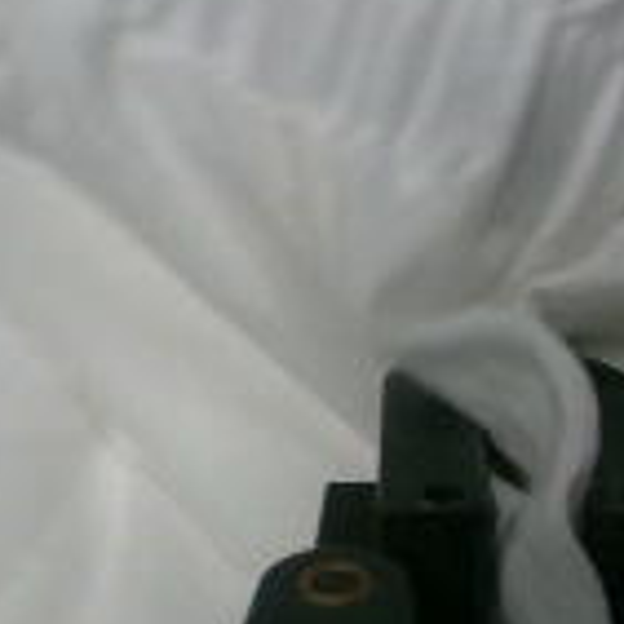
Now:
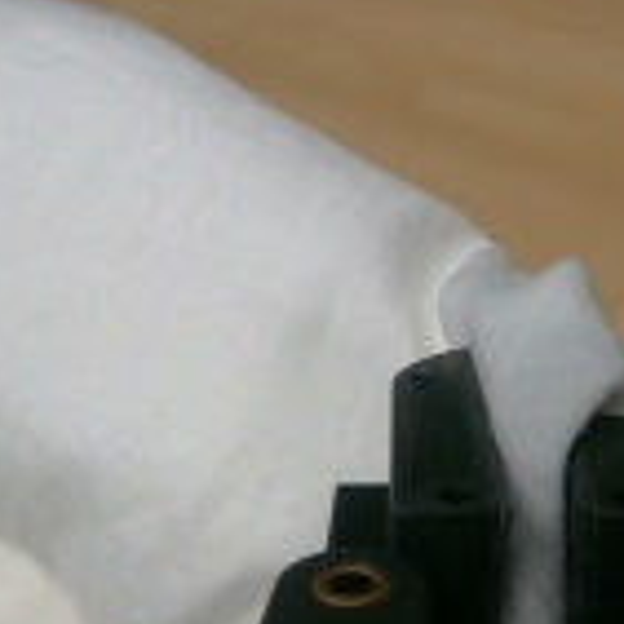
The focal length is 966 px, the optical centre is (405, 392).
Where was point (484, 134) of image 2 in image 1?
out of view
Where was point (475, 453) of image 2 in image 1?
on the gripper
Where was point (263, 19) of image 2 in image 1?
out of view
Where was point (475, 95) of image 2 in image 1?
out of view
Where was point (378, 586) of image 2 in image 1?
on the gripper
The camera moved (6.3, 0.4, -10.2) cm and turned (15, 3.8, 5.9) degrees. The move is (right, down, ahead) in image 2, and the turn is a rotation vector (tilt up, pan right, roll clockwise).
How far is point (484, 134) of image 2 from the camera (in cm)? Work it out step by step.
Match in image 1: out of view, so can't triangulate
Depth ~ 31.4 cm
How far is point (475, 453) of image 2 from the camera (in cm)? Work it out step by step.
Match in image 1: it moves with the camera, so can't triangulate
Depth ~ 8.5 cm
